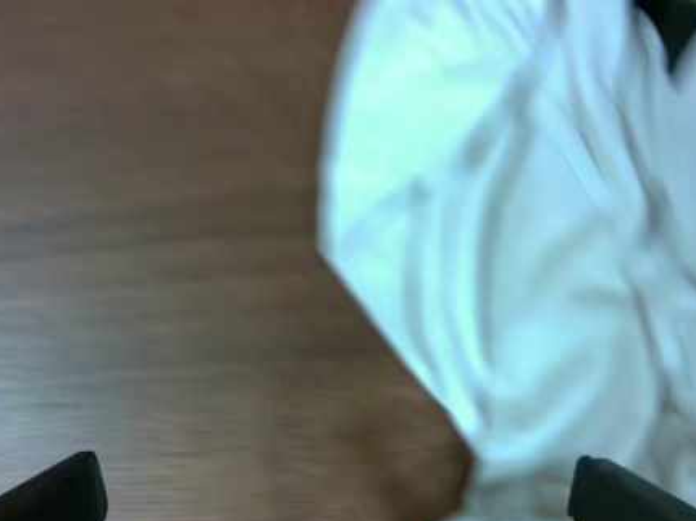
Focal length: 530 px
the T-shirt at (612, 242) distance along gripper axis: 7.8cm
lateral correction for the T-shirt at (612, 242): Right
